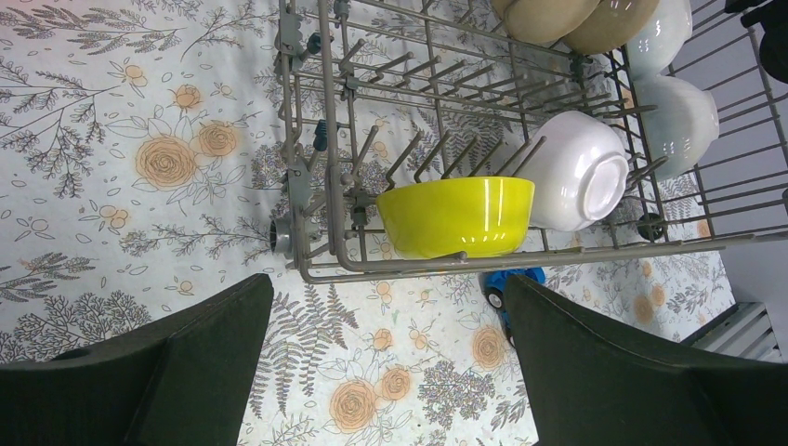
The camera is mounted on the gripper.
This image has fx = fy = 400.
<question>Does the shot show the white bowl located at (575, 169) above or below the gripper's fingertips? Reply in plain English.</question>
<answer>The white bowl located at (575, 169) appears above the gripper's fingertips in the shot.</answer>
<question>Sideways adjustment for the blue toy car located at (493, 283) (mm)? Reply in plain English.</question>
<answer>Centering the tool tip on the blue toy car located at (493, 283) calls for a sideways translation of 98 mm right.</answer>
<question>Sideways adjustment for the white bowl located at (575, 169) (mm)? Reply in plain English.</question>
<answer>Centering the tool tip on the white bowl located at (575, 169) calls for a sideways translation of 145 mm right.</answer>
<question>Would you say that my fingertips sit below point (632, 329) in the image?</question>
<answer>No.</answer>
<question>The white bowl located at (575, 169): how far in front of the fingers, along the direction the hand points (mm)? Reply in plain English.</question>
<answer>Looking down the gripper's axis, the fingertips are behind the white bowl located at (575, 169) by 158 mm.</answer>
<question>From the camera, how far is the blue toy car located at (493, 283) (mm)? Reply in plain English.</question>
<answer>From where the picture was taken, the blue toy car located at (493, 283) is about 391 mm away.</answer>
